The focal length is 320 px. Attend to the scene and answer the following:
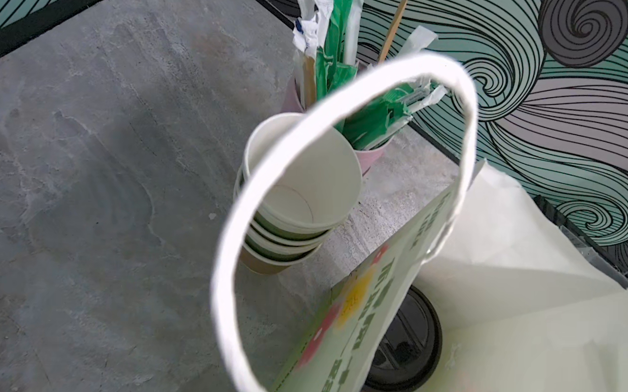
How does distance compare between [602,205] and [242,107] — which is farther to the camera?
[602,205]

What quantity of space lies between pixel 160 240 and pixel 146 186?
2.35 inches

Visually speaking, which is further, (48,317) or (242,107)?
(242,107)

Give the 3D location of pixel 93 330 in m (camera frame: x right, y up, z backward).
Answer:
(-0.195, -0.114, -0.306)

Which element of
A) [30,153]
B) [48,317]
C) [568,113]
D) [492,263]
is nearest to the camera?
[492,263]

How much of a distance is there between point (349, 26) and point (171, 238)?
0.263 meters

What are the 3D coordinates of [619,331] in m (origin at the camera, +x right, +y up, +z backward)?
(0.167, -0.069, -0.146)

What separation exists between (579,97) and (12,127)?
2.325 ft

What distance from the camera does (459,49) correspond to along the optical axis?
50.7 cm

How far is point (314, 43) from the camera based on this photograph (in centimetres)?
23.6

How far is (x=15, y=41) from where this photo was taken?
0.418 metres

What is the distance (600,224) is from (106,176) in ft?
2.650

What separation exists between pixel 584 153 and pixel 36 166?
744 millimetres

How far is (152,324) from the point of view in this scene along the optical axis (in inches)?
12.59

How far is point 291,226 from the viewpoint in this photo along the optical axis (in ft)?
0.732

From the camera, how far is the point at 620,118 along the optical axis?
44.2cm

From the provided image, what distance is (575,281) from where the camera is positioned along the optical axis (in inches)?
6.51

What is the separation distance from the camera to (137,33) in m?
0.456

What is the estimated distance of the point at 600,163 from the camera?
19.46 inches

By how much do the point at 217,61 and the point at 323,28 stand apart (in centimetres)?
27.7

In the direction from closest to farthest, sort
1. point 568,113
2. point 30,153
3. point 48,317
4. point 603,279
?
point 603,279 < point 48,317 < point 30,153 < point 568,113

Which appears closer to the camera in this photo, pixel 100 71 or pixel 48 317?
pixel 48 317

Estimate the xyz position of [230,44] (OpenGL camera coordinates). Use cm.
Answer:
(-11.2, 19.5, -49.6)
